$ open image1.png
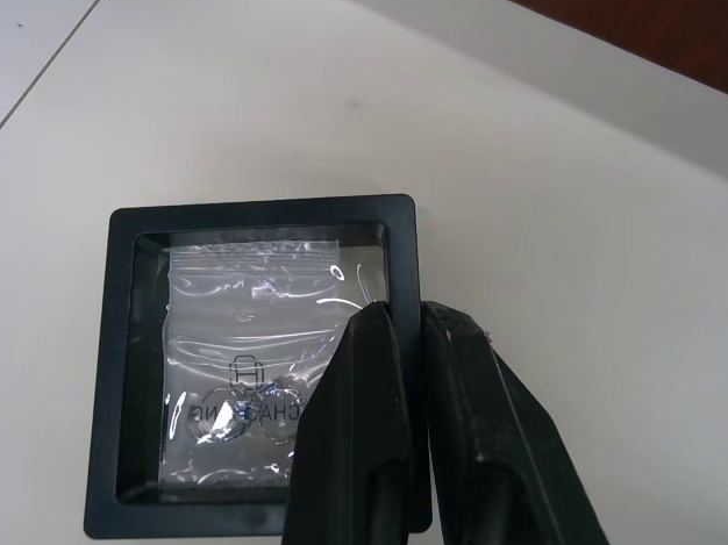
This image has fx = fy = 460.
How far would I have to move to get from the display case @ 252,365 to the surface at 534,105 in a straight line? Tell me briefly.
~95 millimetres
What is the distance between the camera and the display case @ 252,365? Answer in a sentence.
The display case @ 252,365 sits about 97 millimetres away.
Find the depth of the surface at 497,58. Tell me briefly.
Roughly 123 millimetres from the viewpoint.
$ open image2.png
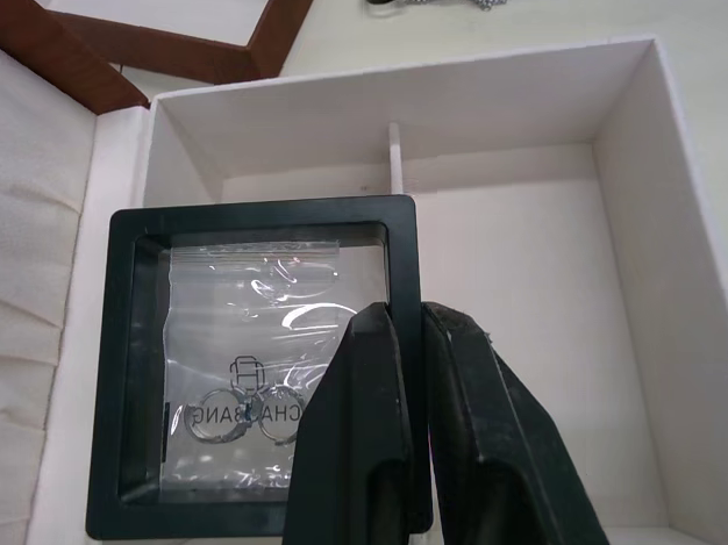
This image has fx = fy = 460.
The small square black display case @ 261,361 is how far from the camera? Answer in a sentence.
I'd estimate 100 millimetres.
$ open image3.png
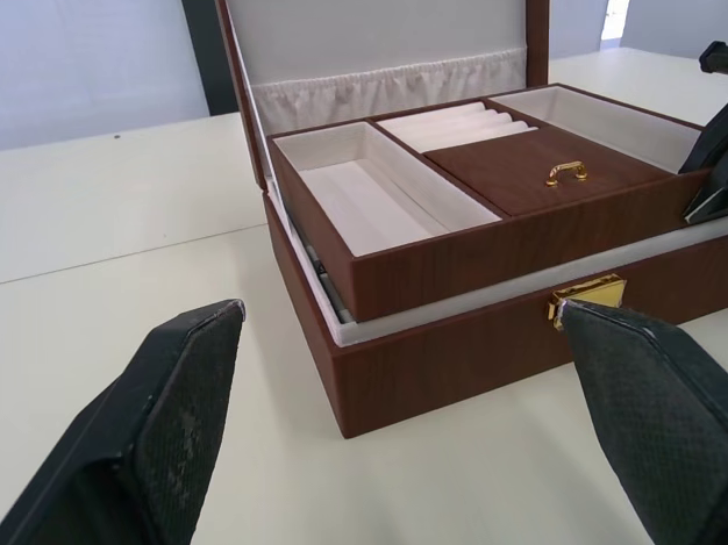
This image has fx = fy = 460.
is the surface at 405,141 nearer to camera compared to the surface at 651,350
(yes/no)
no
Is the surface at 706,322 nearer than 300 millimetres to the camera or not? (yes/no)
yes
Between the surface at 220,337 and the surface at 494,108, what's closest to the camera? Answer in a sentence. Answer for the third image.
The surface at 220,337 is nearer the lens.
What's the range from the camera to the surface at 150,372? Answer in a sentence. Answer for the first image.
It's roughly 95 millimetres from the lens.
